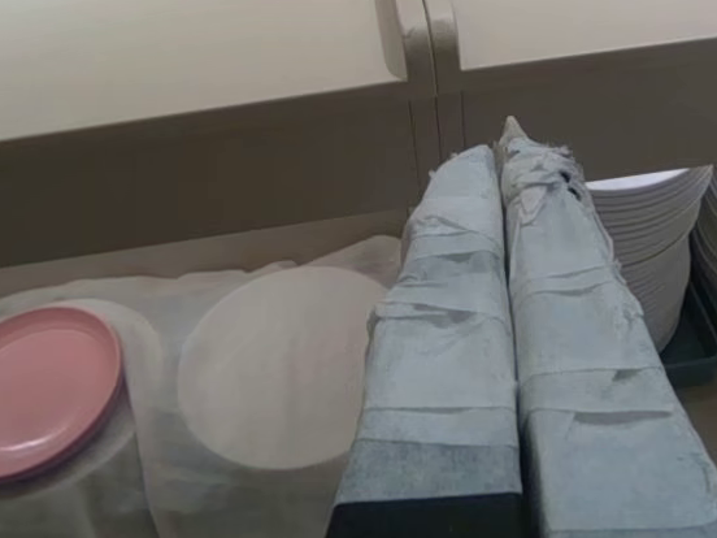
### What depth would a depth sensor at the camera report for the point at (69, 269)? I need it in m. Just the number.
0.994

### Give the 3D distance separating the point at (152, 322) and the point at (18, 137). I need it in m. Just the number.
0.477

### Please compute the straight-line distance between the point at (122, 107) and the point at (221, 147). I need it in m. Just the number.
0.057

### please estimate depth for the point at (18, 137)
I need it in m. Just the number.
0.455

